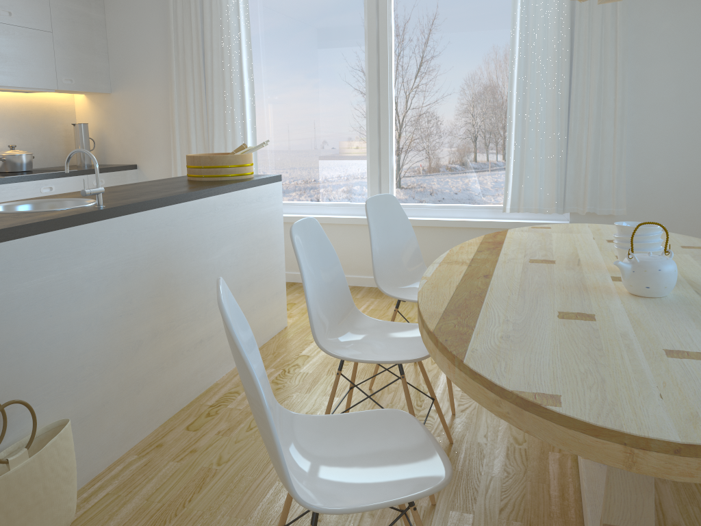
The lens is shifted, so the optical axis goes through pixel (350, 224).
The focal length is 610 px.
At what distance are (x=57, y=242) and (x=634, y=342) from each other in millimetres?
1725

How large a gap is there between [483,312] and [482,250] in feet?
2.72

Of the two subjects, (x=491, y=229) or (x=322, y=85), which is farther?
(x=322, y=85)

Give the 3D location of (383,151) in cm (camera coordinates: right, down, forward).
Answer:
(24, -55, 456)

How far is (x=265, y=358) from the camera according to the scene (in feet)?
10.7

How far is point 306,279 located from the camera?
2.05 metres

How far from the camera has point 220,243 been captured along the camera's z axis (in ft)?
9.78

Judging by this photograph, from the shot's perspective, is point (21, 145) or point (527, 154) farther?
point (21, 145)

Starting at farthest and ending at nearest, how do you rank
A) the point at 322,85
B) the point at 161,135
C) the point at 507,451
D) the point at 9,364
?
the point at 161,135
the point at 322,85
the point at 507,451
the point at 9,364

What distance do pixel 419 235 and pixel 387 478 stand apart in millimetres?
3243

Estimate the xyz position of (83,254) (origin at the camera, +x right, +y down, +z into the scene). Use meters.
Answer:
(-0.92, 0.10, 2.09)

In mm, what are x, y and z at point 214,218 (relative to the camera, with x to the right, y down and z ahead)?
(-656, -29, 2925)

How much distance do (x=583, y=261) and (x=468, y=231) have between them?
7.27 ft

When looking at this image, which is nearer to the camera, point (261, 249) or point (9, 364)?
point (9, 364)

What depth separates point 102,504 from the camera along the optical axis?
6.62ft

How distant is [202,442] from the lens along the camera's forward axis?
2.40m

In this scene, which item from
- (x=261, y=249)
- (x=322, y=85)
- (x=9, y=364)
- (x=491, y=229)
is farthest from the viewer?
(x=322, y=85)

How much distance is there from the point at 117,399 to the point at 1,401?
1.75 ft

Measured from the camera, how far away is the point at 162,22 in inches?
192

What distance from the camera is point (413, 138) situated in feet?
14.8

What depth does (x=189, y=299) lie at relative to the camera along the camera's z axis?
2739 millimetres

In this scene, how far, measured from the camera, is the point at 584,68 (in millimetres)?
3931

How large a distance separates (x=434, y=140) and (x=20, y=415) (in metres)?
3.30
